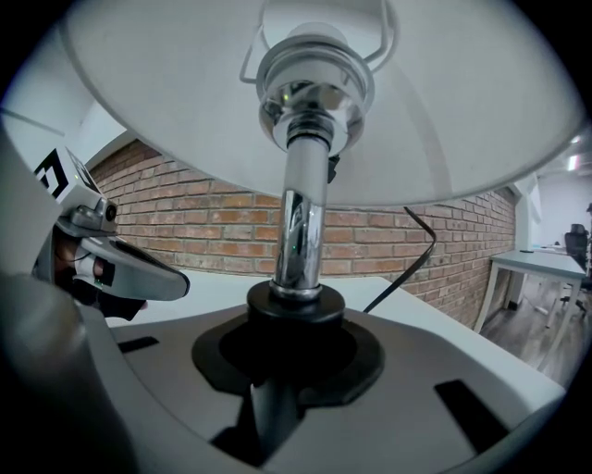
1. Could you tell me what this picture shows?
A wide-angle view from a gripper shows a lamp with a shiny metal stem and a pale shade on a white table, with a brick wall behind it.
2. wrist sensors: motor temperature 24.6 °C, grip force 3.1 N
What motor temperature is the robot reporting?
24.6 °C
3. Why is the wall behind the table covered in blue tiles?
It isn't tiled in blue; the wall is made of reddish-brown bricks.
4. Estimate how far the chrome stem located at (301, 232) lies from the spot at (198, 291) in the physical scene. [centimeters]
43.3 cm
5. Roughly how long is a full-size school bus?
A full-size school bus is usually around 11 to 12 metres long.
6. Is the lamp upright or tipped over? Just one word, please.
Upright
